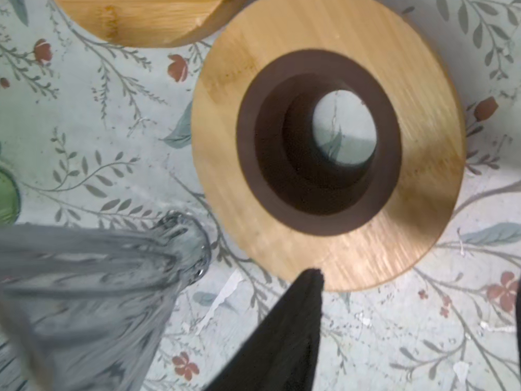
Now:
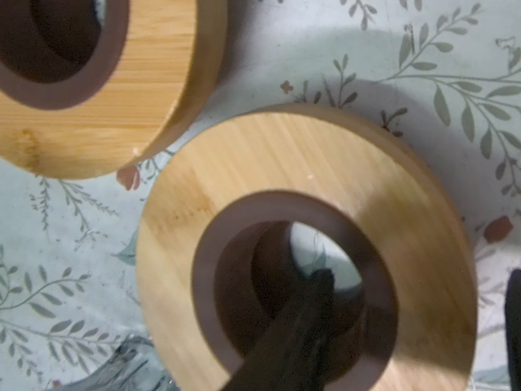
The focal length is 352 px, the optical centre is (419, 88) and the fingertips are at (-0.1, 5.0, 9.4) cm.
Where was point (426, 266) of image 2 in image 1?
[426, 109]
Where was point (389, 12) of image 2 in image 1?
out of view
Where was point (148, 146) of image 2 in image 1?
[208, 16]
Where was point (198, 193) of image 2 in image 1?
[246, 54]
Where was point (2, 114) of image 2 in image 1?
out of view
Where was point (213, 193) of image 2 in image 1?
[258, 53]
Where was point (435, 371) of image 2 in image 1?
[429, 195]
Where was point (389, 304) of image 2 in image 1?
[395, 139]
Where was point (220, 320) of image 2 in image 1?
[258, 161]
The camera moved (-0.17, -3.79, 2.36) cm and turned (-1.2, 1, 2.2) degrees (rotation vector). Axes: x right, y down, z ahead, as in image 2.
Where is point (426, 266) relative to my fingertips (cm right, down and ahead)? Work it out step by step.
In image 1: (426, 109)
Lens distortion: small
With the camera's turn undone = (426, 109) rotated by (1.2, -1, -2.2) degrees = (421, 101)
Disparity in y = 101 − 266 = -165 px
Pixels from centre = 101 − 88 = 13 px
Depth = (focal length × move down − pixels from centre × move ahead) ÷ disparity = (352 × (-3.79) − 13 × 2.36) ÷ (-165) = (-1334.08 − 30.68) ÷ (-165) = -1364.76 ÷ (-165) = 8.3 cm
Right of the camera ≈ 0.2 cm
Down from the camera ≈ 3.9 cm
From the fingertips = (right, down, depth) − fingertips = (0.2, 3.9, 8.3) − (-0.1, 5.0, 9.4) = (0.3, -1.1, -1.1) cm
Between the fingers? maybe
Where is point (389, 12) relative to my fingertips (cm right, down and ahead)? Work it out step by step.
In image 1: out of view, so can't triangulate
Estimated depth ≈ 10.8 cm
Right of the camera = (x − centre x) × depth ÷ focal length = (389 − 419) × 10.8 ÷ 352 = -0.9 cm
Down from the camera = (y − centre y) × depth ÷ focal length = (12 − 88) × 10.8 ÷ 352 = -2.3 cm
From the fingertips = (right, down, depth) − fingertips = (-0.9, -2.3, 10.8) − (-0.1, 5.0, 9.4) = (-0.8, -7.3, 1.4) cm
Between the fingers? no
